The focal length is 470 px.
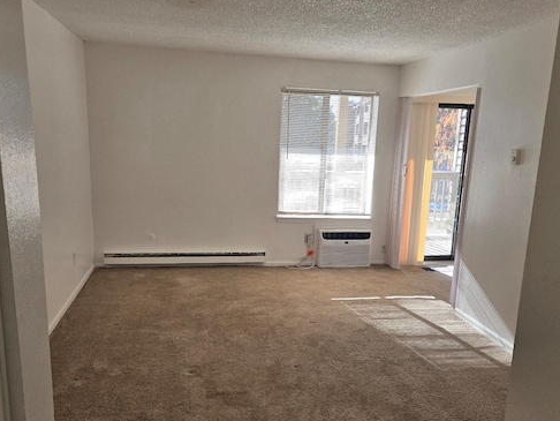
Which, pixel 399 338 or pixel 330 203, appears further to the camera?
pixel 330 203

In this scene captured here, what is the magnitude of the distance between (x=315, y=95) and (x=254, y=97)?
73 cm

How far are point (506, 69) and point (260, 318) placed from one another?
9.37ft

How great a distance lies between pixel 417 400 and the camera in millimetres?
2759

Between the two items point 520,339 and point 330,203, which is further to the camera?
point 330,203

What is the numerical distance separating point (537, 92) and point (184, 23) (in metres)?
2.77

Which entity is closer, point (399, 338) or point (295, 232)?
point (399, 338)

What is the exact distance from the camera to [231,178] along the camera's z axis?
5544 millimetres

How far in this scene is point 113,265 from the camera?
17.7 ft

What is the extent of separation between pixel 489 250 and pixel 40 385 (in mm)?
3705

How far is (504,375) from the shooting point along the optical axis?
3143 mm

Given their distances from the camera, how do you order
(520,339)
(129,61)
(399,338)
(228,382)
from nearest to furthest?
(520,339), (228,382), (399,338), (129,61)

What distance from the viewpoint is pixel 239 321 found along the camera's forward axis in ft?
12.9

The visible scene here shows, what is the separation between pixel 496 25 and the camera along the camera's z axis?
11.7 ft

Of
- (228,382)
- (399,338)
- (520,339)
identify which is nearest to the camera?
(520,339)

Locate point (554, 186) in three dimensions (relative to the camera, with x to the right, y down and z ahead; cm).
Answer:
(59, -5, 100)

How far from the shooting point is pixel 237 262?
563 centimetres

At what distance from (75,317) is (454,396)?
9.79 ft

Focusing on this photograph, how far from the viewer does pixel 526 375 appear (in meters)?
1.08

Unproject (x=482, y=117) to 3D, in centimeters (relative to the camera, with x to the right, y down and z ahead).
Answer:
(175, -80, 409)

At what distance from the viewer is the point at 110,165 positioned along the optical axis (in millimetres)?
5275

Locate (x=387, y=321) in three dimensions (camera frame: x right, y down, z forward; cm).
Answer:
(94, 97, 406)

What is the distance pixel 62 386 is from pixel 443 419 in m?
2.25
